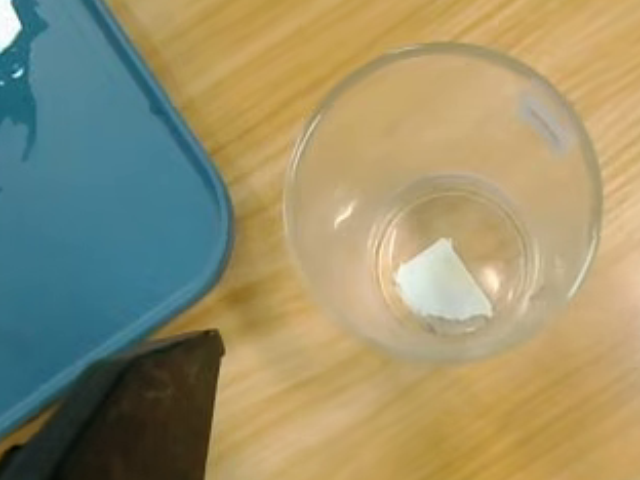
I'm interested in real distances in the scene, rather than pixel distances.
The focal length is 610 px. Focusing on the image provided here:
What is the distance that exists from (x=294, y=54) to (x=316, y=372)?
11.5 cm

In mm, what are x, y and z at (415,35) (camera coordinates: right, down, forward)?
(35, -72, 238)

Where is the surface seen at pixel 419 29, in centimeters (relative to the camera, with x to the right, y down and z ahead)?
(3.7, -7.5, 23.8)

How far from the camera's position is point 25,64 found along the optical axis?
26.5cm

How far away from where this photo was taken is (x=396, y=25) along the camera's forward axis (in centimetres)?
24.0

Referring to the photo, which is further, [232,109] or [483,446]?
[232,109]

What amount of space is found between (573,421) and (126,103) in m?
0.197

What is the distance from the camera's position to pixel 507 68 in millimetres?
143

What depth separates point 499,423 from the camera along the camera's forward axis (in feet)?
0.662

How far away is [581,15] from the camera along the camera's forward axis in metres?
0.225

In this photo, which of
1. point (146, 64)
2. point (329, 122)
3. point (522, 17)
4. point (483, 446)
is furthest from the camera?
point (146, 64)

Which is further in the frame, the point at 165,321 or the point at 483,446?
the point at 165,321

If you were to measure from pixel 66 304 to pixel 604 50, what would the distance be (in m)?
0.214

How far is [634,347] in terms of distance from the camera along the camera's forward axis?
0.644 feet

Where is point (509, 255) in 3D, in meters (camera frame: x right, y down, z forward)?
(0.064, 0.004, 0.206)

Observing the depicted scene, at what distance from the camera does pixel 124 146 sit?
25.0 cm

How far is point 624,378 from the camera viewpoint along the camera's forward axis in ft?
0.640

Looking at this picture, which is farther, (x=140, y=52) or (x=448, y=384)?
(x=140, y=52)

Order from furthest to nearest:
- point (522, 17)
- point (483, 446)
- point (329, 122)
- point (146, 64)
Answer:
point (146, 64)
point (522, 17)
point (483, 446)
point (329, 122)

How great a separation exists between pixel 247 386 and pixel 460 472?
0.274 ft

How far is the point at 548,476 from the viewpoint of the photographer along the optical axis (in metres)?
0.194

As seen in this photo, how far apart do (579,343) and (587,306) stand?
1.4cm

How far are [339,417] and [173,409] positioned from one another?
0.120 meters
